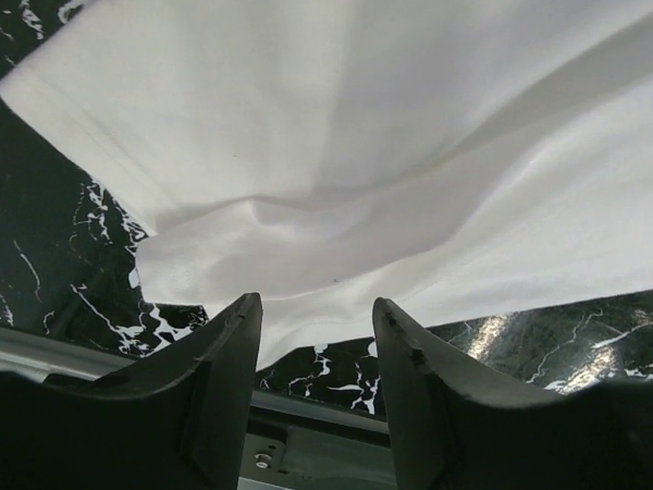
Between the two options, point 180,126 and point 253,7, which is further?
point 180,126

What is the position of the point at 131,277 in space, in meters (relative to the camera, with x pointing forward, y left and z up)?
(0.243, 0.113, -0.019)

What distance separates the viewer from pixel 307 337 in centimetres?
23.8

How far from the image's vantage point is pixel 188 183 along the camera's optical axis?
191mm

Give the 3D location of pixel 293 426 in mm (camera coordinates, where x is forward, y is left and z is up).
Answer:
(327, 26, -141)

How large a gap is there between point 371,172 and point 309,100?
3.8 cm

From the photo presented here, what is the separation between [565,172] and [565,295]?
0.072m

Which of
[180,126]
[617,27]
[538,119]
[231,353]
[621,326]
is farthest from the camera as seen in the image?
[621,326]

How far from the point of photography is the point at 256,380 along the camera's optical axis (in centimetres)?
29.3

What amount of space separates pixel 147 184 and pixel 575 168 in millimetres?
179

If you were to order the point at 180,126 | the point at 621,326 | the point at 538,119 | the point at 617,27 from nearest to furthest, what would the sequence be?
the point at 617,27
the point at 538,119
the point at 180,126
the point at 621,326

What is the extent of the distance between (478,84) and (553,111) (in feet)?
0.086

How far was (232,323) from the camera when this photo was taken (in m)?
0.111

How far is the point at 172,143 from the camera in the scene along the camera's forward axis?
6.93 inches

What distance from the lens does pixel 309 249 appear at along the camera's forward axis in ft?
0.659

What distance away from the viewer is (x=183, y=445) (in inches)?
2.68

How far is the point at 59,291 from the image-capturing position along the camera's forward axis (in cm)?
26.3

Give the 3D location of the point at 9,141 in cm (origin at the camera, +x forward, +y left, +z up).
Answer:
(19.4, 14.7, 4.8)

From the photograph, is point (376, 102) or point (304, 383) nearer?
point (376, 102)

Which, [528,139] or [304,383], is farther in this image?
[304,383]

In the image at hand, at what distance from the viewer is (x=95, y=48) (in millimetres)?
151

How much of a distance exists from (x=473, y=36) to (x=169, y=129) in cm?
11.7

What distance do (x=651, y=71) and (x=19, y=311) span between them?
359 mm
